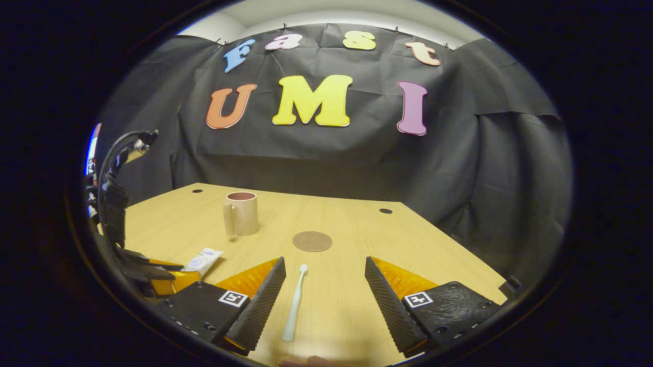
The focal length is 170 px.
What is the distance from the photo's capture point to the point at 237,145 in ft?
2.270

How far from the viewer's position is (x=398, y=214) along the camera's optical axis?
543mm

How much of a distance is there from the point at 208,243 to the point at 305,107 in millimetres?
691

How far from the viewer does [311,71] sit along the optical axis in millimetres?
616

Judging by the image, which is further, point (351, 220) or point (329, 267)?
point (351, 220)

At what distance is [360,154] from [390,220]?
334mm

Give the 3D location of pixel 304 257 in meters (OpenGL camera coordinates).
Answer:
(-0.046, -0.154, -0.288)

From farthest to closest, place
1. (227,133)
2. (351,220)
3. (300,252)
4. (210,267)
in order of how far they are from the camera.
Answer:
(227,133), (351,220), (300,252), (210,267)

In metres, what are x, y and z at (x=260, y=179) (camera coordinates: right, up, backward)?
(-0.317, 0.043, -0.723)

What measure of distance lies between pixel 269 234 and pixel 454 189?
80.6cm

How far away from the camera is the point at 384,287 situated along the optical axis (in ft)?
0.287

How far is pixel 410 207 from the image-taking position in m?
0.679

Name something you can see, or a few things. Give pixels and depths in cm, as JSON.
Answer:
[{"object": "cup", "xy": [241, 213], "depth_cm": 32.1}, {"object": "toothbrush", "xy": [294, 303], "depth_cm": 16.9}]

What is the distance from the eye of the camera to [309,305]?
17.1 cm

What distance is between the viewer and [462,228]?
2.014ft

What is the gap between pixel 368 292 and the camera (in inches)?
7.93

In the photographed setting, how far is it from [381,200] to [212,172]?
0.890m
